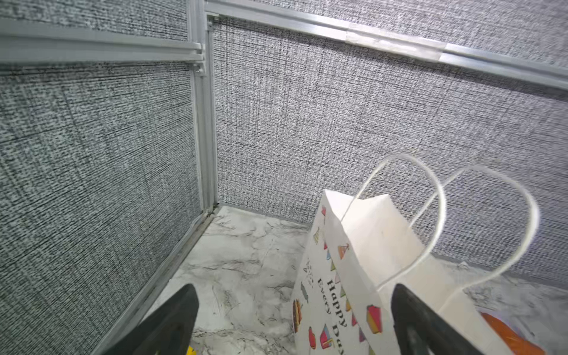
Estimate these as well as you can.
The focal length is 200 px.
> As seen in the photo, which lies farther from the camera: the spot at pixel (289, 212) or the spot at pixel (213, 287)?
the spot at pixel (289, 212)
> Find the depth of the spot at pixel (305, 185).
Around 606 mm.
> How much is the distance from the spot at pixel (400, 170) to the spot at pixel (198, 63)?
558 mm
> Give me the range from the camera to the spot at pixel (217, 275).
438 mm.
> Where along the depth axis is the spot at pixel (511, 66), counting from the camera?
372 mm or so.
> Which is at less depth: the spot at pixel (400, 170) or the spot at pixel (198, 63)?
Should be the spot at pixel (198, 63).
